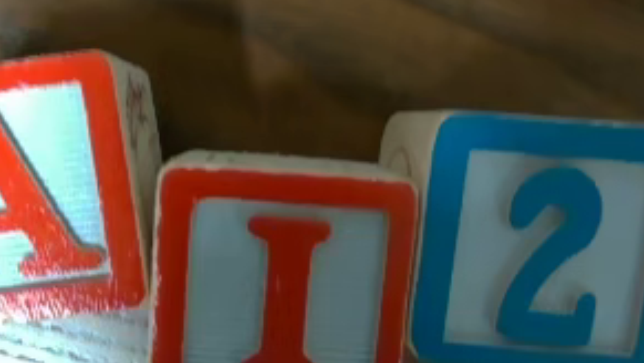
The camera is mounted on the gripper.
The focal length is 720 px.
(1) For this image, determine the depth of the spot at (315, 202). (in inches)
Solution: Roughly 3.3 in.
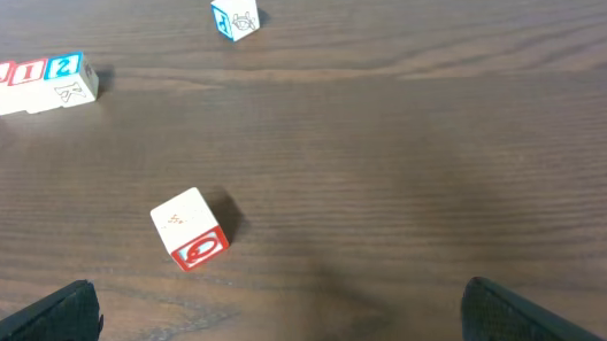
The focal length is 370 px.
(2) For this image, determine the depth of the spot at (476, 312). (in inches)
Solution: Roughly 3.5 in.
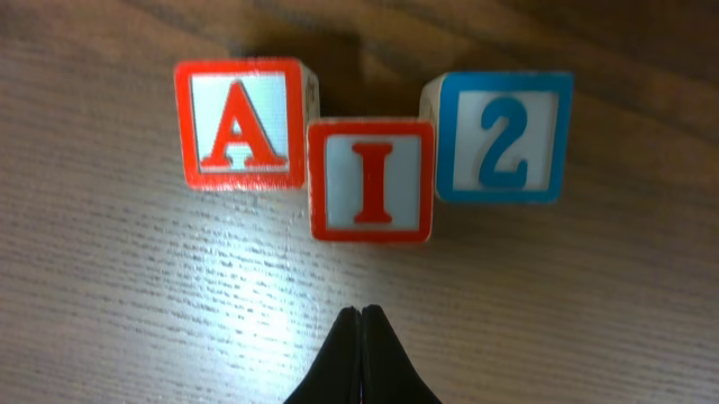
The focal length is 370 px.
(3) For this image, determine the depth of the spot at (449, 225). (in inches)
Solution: Roughly 4.7 in.
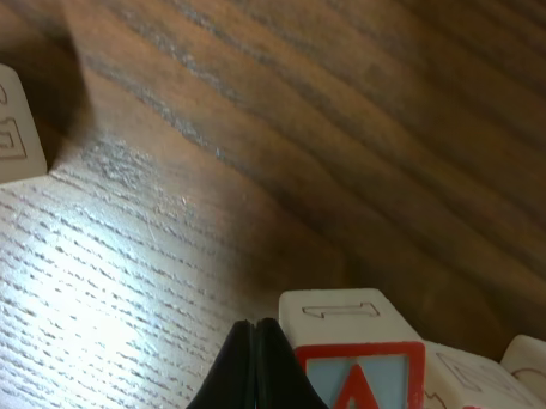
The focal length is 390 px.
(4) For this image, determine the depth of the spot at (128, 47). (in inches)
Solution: Roughly 3.9 in.
